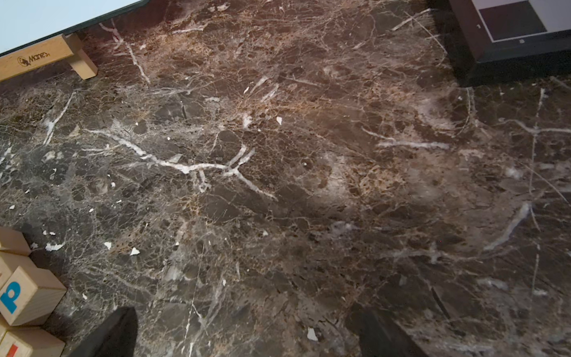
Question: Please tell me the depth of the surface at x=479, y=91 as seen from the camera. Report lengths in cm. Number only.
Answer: 23.7

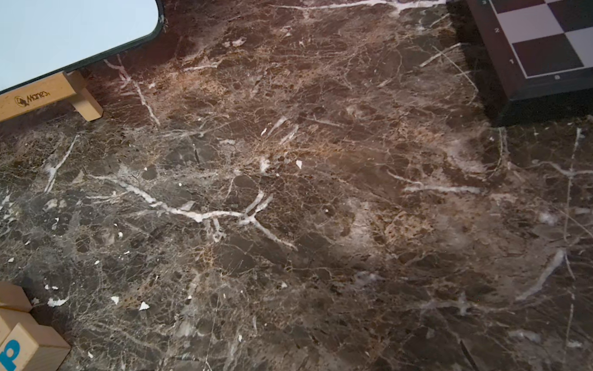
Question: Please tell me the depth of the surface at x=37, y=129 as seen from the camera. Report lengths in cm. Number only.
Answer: 33.3

